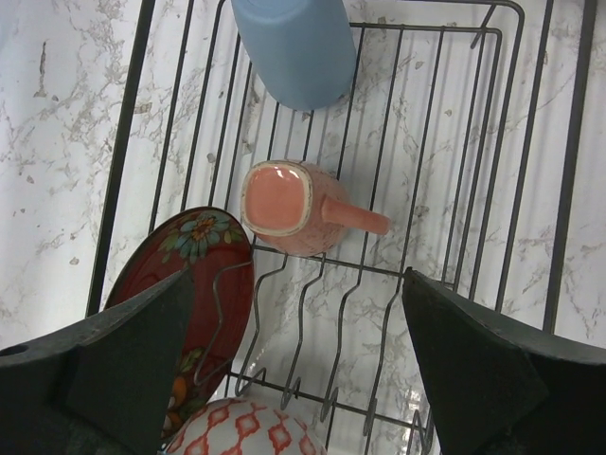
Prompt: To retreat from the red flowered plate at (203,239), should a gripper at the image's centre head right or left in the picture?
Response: right

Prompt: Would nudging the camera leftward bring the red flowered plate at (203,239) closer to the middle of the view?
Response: yes

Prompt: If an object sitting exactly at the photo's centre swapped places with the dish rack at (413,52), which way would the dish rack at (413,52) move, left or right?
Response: left

